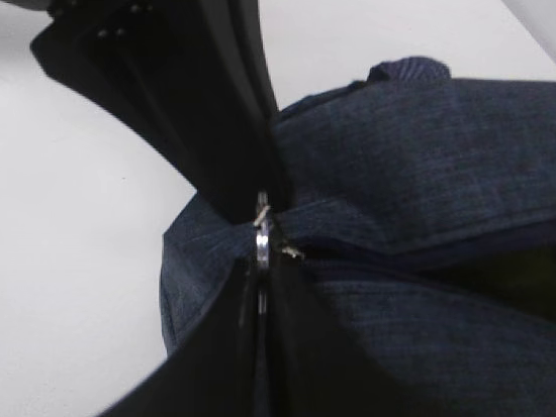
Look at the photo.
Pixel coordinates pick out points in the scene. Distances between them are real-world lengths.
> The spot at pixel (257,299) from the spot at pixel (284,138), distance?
57 mm.
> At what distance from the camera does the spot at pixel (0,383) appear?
266 mm.
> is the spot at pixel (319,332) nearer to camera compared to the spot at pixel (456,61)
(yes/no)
Yes.
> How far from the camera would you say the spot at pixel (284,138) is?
140 mm.
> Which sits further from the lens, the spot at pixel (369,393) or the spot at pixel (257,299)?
The spot at pixel (257,299).
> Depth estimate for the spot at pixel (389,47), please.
510 mm.
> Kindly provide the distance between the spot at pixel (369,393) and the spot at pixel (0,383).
263 mm.
